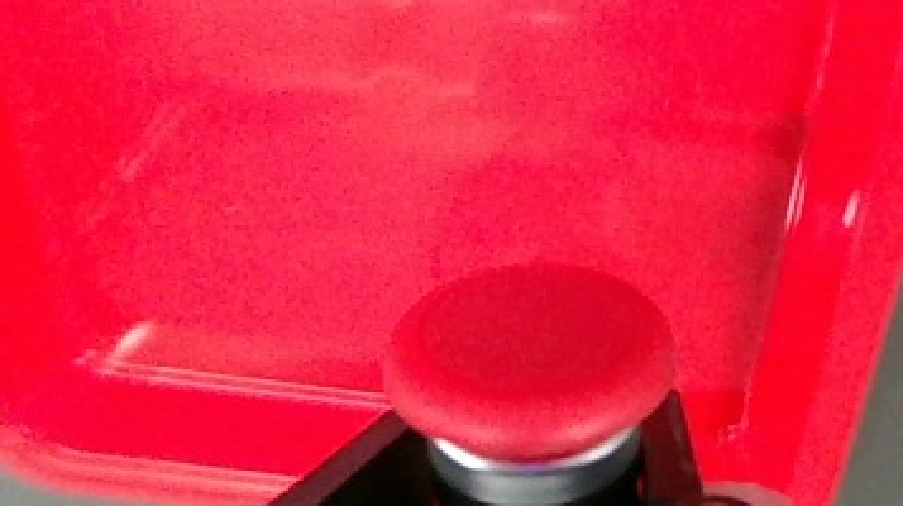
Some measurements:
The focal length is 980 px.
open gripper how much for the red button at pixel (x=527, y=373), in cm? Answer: about 3.9 centimeters
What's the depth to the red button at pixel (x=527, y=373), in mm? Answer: about 127 millimeters
